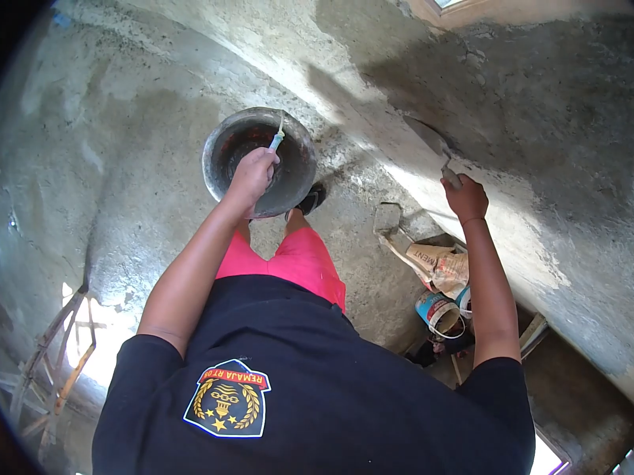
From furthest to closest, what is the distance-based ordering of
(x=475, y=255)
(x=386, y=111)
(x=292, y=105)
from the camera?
(x=292, y=105)
(x=386, y=111)
(x=475, y=255)

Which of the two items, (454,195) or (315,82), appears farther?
(315,82)

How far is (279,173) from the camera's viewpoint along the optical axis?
784mm

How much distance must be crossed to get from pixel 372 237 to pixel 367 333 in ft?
2.623

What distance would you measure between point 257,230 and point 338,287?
79.6cm

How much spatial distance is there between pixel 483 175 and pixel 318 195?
34.14 inches

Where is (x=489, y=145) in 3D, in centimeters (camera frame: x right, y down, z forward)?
(34.1, -18.9, 37.4)

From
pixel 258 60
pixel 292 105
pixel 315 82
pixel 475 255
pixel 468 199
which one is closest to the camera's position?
pixel 475 255

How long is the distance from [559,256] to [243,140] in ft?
3.302

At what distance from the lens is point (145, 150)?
0.928m

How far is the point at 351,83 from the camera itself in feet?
1.871

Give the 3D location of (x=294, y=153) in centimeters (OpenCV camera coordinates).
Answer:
(-6.8, -24.4, 68.0)

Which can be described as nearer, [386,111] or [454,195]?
[454,195]

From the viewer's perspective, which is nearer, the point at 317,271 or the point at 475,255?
the point at 475,255

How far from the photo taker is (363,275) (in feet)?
5.164

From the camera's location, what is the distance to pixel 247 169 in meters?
0.369

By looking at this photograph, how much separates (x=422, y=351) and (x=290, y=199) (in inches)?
77.43

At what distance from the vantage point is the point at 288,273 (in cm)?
54.5

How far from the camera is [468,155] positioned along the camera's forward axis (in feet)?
1.593

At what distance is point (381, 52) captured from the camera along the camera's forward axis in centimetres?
35.5

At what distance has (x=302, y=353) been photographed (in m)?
0.251

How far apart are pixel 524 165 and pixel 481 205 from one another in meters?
0.133

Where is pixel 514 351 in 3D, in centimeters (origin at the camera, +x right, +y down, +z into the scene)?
(31.1, 18.5, 26.2)
